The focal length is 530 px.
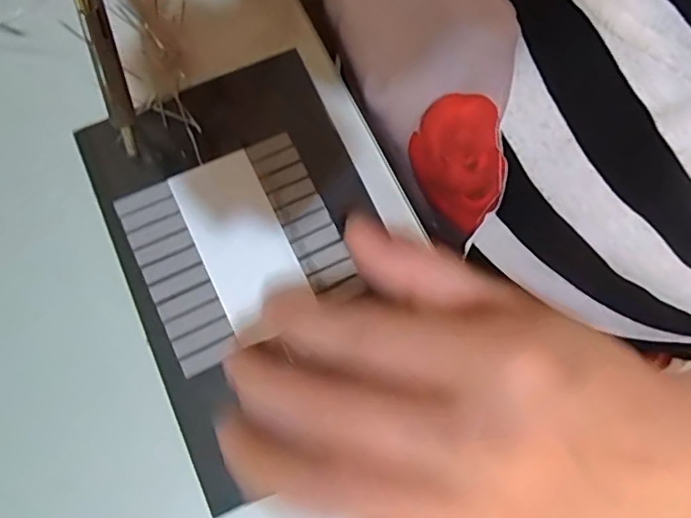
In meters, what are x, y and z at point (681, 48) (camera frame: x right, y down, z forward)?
(0.094, -0.059, 0.148)

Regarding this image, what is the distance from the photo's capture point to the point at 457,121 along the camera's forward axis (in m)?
0.199

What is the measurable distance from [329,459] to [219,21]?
0.206m

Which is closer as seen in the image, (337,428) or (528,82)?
(337,428)

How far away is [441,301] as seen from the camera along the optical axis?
168 mm

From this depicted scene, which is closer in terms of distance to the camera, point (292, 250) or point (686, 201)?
point (686, 201)

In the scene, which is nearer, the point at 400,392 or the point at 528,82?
the point at 400,392

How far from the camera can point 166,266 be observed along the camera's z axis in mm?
212

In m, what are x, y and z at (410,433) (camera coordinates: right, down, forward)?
(0.017, 0.044, 0.134)

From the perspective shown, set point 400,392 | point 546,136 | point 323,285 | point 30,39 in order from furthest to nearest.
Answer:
point 30,39 → point 323,285 → point 546,136 → point 400,392

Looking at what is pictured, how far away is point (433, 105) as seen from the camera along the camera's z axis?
0.207m

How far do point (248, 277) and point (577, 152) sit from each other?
12.9cm

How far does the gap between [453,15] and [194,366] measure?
16.5 cm

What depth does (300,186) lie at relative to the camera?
22.3 cm

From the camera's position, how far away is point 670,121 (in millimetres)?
150

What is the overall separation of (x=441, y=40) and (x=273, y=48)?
0.083 metres

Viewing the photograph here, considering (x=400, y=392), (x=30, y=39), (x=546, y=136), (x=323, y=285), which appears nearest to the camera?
(x=400, y=392)

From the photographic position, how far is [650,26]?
6.04 inches

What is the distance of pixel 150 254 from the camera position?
0.700 ft

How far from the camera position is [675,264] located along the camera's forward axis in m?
0.168

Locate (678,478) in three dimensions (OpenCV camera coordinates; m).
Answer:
(0.095, 0.063, 0.151)

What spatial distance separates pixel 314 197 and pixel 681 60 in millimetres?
134

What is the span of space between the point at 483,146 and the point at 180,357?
14.0 cm
